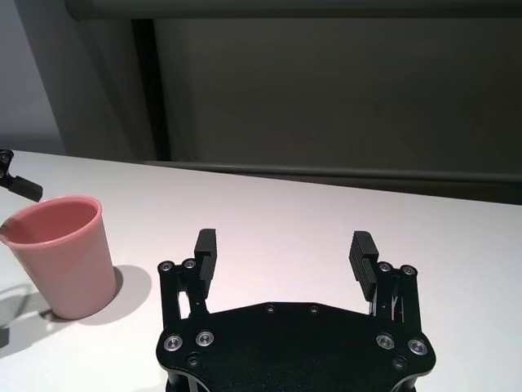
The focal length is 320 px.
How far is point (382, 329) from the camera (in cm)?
10.6
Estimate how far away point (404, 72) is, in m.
0.805
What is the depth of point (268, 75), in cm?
84.7
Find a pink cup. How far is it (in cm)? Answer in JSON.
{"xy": [46, 251], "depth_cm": 21.6}
